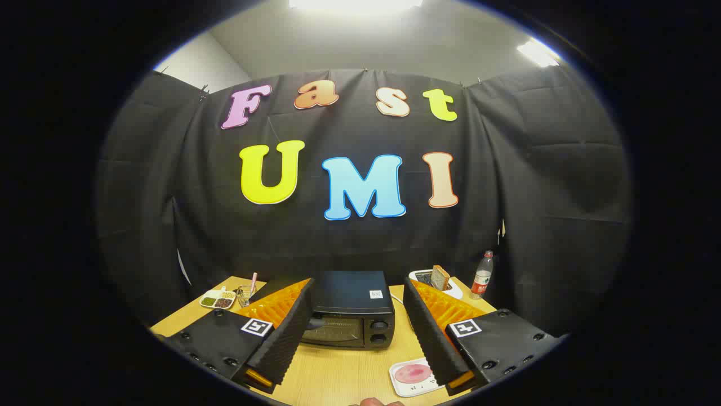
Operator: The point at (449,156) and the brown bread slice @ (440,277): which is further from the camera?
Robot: The point at (449,156)
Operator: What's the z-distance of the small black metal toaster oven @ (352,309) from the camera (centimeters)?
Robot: 31.8cm
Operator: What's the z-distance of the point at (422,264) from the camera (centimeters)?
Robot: 79.7cm
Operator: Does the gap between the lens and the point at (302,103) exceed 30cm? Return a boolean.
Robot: True
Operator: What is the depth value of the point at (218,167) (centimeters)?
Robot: 65.3cm
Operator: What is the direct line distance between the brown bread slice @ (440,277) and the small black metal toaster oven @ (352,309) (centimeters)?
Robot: 27.9cm
